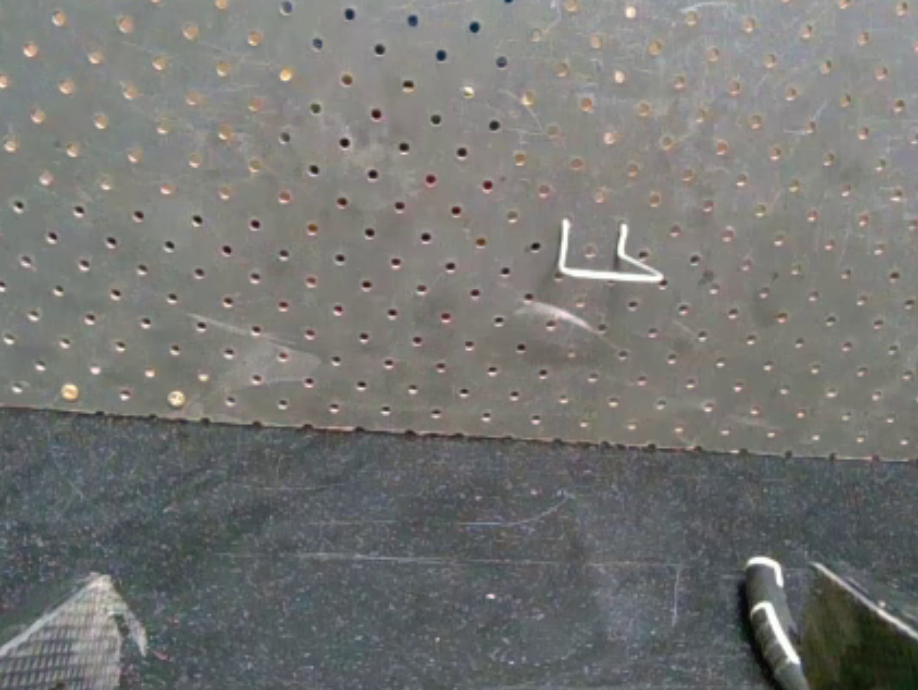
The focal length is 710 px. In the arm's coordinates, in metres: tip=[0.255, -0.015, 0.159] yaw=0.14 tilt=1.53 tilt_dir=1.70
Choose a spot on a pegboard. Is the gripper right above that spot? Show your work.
Pegboard: at (179, 188)
Going straight down, the gripper lands: below the image
Error right in the image ~ -0.131 m
Error up in the image ~ 0.240 m
Image right, in the arm's axes = (cos(yaw), sin(yaw)) = (cos(0.14), sin(0.14)) = (0.990, 0.140)
Image up, in the arm's axes = (-sin(yaw), cos(yaw)) = (-0.140, 0.990)
Move = error right * image right + error up * image up = -0.131 * (0.990, 0.140) + 0.240 * (-0.140, 0.990) = (-0.163, 0.219) m
Goal = tip + move = (0.255, -0.015) + (-0.163, 0.219) = (0.092, 0.204) m
Length of the move = sqrt((-0.163)**2 + 0.219**2) = 0.273 m
Lined up (within 0.02 m)? 0.273 >= 0.02, so no
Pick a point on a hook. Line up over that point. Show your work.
Hook: at (653, 275)
Going straight down, the gripper lands: below the image
Error right in the image ~ 0.092 m
Error up in the image ~ 0.249 m
Image right, in the arm's axes = (cos(yaw), sin(yaw)) = (cos(0.14), sin(0.14)) = (0.990, 0.140)
Image up, in the arm's axes = (-sin(yaw), cos(yaw)) = (-0.140, 0.990)
Move = error right * image right + error up * image up = 0.092 * (0.990, 0.140) + 0.249 * (-0.140, 0.990) = (0.056, 0.259) m
Goal = tip + move = (0.255, -0.015) + (0.056, 0.259) = (0.311, 0.244) m
Length of the move = sqrt(0.056**2 + 0.259**2) = 0.265 m
Lined up to begin with (within 0.02 m)? 0.265 >= 0.02, so no
